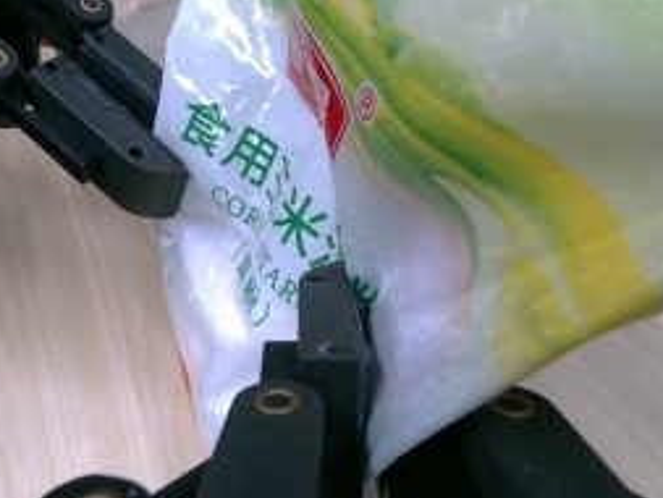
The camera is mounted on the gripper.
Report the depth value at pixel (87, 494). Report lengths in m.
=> About 0.054m
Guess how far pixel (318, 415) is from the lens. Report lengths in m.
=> About 0.065m
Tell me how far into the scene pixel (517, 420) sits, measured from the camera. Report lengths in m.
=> About 0.067m
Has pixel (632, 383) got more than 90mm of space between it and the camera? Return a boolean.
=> True
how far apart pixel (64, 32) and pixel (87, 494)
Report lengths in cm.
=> About 14.8cm
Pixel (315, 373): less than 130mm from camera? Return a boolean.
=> True
